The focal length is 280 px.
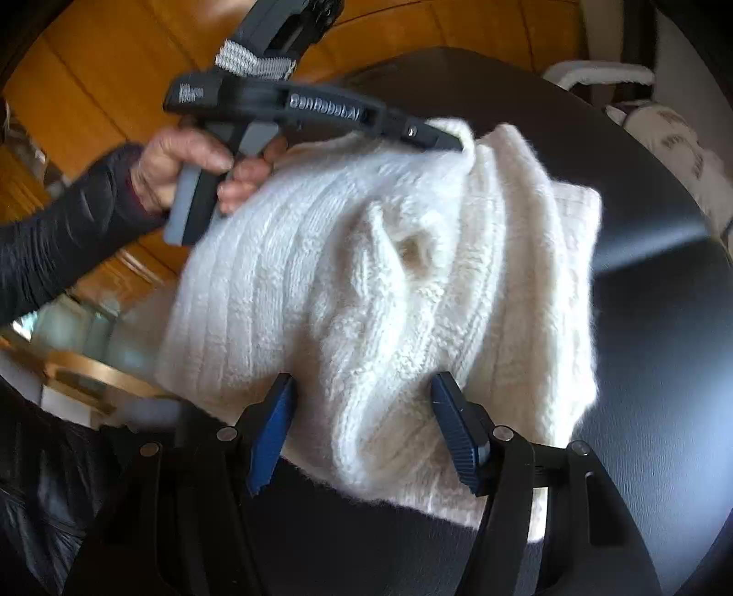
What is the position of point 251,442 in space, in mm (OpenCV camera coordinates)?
(-33, 38, 71)

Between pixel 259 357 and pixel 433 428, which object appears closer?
pixel 433 428

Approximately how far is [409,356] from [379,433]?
0.033 metres

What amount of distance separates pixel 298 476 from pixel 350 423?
0.075 metres

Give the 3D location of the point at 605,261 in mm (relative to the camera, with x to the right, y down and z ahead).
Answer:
(154, -30, 130)

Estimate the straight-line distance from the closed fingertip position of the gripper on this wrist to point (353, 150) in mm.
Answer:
134

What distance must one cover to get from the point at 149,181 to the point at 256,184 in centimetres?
6.7

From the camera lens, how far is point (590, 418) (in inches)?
3.86

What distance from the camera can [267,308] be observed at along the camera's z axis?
130mm

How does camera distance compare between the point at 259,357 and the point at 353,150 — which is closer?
the point at 259,357

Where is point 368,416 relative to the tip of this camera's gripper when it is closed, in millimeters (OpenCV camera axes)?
(0, 4, -26)

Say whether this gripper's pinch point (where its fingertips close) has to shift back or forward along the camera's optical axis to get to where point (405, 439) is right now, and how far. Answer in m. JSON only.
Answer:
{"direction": "back", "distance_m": 0.026}

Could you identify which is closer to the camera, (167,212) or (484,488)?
(484,488)

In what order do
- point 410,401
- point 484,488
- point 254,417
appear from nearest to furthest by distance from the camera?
point 484,488
point 254,417
point 410,401

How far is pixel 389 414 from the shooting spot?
0.105m

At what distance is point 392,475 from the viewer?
4.02 inches

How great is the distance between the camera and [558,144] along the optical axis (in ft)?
0.634

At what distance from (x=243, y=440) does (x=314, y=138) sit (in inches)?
18.21

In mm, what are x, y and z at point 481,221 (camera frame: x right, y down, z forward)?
(52, -38, 114)

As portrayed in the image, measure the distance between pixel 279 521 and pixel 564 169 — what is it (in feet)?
1.096

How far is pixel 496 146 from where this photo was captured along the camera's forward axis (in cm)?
13.7

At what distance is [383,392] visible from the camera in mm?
104

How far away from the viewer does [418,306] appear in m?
0.109

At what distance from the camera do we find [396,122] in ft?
0.368

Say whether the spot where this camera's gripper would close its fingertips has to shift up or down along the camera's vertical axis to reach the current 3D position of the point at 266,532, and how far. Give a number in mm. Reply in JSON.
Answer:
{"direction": "down", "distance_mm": 101}

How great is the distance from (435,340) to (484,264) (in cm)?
3.7

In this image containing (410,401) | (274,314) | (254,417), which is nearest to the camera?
(254,417)
